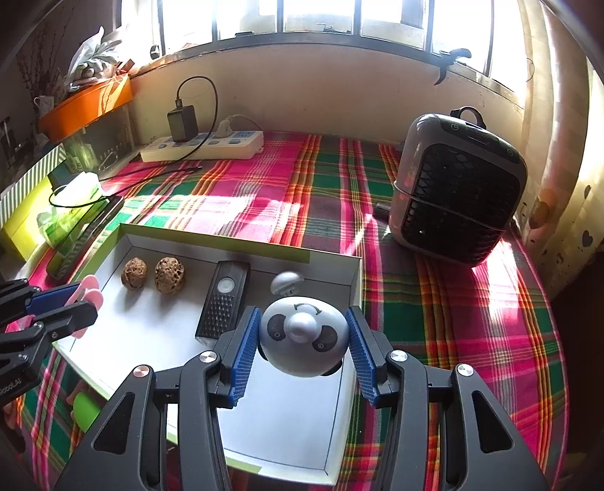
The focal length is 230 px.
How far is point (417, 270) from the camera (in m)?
0.199
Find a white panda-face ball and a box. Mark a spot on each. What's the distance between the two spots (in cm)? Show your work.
White panda-face ball: at (302, 331), depth: about 9.9 cm
Box: at (288, 428), depth: about 11.3 cm
Difference in the image plane: about 7.4 cm
Depth difference = 11.3 - 9.9 = 1.4 cm
Total distance = sqrt(difference in the image plane^2 + depth difference^2) = sqrt(7.4^2 + 1.4^2) = 7.5 cm
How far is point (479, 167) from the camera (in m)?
0.126
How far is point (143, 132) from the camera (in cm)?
43.6
